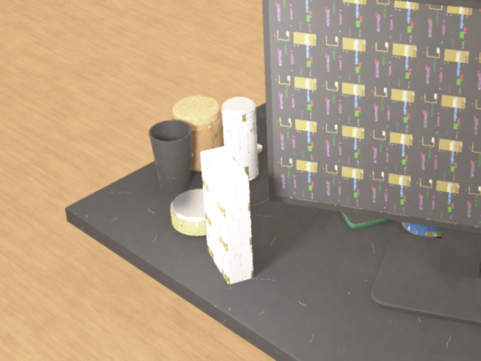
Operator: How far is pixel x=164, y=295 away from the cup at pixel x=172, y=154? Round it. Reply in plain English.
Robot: Pixel x=164, y=295 and the cup at pixel x=172, y=154 are 1.1 m apart.
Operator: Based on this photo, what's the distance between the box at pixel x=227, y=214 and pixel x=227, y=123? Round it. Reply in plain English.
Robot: The straight-line distance between the box at pixel x=227, y=214 and pixel x=227, y=123 is 0.3 m.
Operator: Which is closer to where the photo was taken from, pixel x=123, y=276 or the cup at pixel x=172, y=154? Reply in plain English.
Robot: Comparing pixel x=123, y=276 and the cup at pixel x=172, y=154, the smaller distance from the camera belongs to the cup at pixel x=172, y=154.
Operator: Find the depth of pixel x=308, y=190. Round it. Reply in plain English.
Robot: From the lens, pixel x=308, y=190 is about 1.6 m away.
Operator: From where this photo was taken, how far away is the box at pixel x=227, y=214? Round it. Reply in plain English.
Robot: From where the picture was taken, the box at pixel x=227, y=214 is about 1.6 m away.
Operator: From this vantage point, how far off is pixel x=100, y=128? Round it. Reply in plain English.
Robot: Pixel x=100, y=128 is at a depth of 3.5 m.
